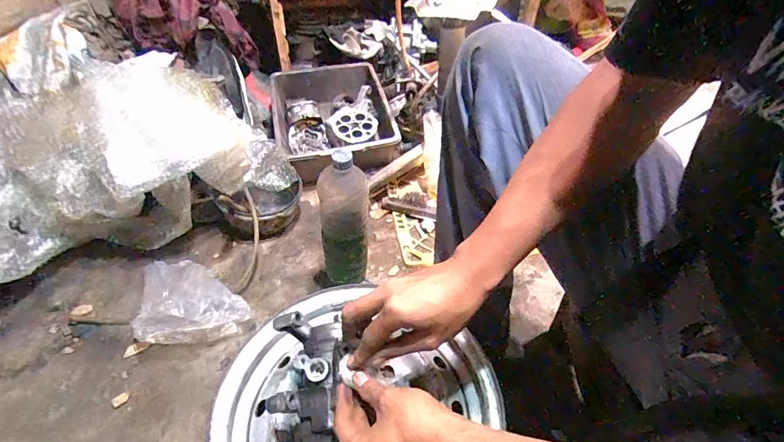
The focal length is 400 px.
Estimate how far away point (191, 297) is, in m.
0.698
